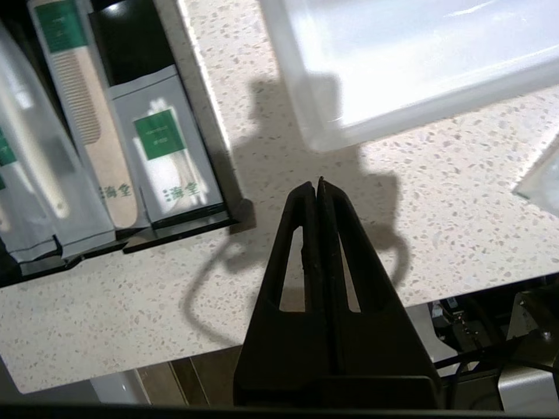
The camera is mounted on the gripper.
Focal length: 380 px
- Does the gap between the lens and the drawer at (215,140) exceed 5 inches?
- yep
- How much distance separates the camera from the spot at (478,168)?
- It's about 10.2 inches away.
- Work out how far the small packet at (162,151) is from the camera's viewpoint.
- That's 10.4 inches.
